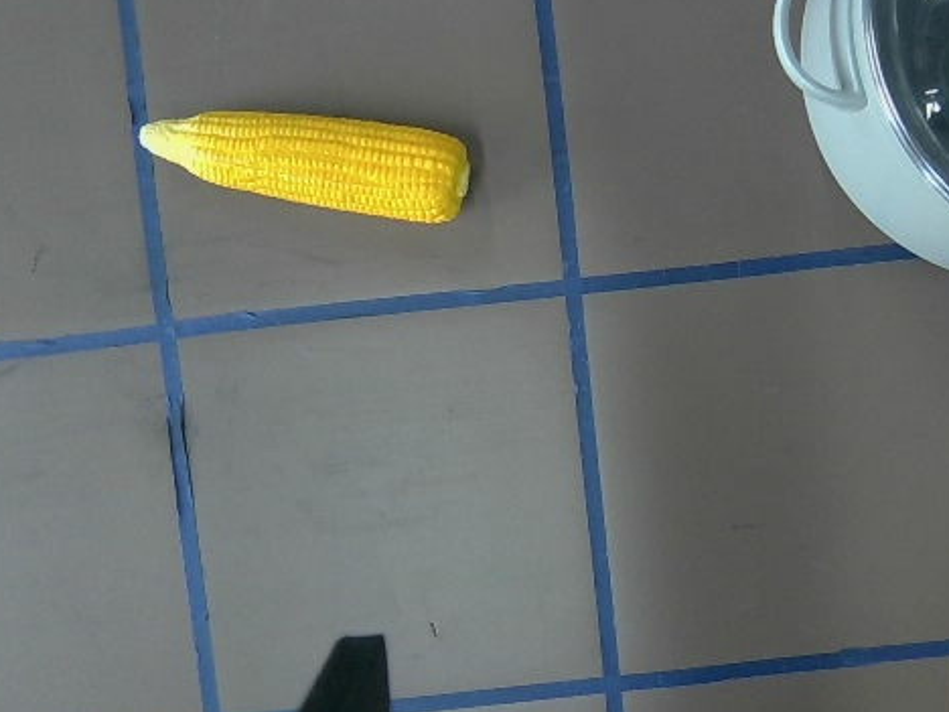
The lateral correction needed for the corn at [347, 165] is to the left.
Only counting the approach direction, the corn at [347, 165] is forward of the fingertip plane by 35 cm.
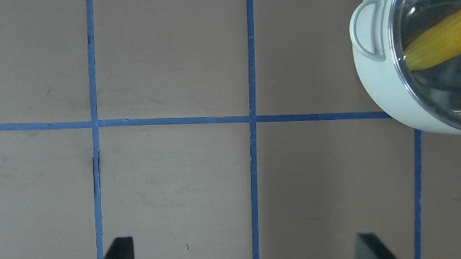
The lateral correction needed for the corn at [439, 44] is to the right.
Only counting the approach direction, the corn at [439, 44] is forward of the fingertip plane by 29 cm.
